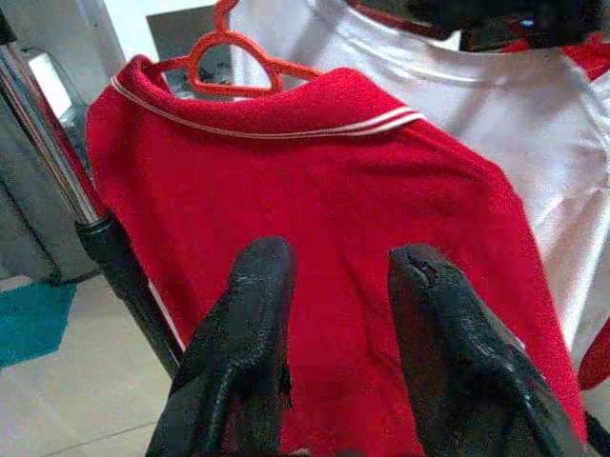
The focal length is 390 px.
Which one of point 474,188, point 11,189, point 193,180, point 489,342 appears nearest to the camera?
point 489,342

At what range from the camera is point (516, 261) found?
0.215 meters

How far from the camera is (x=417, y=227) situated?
24.9cm

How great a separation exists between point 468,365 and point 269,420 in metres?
0.036

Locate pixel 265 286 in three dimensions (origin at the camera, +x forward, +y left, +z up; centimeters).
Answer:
(7.7, 0.9, -1.1)

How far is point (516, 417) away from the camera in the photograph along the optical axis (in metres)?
0.056

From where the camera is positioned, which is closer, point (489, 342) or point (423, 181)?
point (489, 342)

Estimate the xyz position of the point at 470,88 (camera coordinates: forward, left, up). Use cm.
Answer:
(24.4, -10.3, 9.1)

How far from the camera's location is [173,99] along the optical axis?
273mm

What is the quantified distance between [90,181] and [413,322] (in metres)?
0.280

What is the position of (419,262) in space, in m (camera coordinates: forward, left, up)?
(0.085, -0.025, -0.007)

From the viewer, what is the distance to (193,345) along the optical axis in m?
0.068

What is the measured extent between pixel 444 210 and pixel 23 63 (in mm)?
261

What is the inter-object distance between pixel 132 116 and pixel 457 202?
0.266 m

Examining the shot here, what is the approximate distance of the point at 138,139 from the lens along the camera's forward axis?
1.094 ft

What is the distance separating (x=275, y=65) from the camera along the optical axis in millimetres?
231

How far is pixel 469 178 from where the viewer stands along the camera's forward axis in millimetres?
217

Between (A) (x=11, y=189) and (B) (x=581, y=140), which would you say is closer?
(B) (x=581, y=140)

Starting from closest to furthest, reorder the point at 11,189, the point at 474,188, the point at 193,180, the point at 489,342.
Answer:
1. the point at 489,342
2. the point at 474,188
3. the point at 193,180
4. the point at 11,189

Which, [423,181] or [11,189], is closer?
[423,181]

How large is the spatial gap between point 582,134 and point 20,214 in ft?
4.084

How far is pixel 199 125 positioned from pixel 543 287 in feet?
0.808

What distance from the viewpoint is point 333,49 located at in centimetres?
26.4
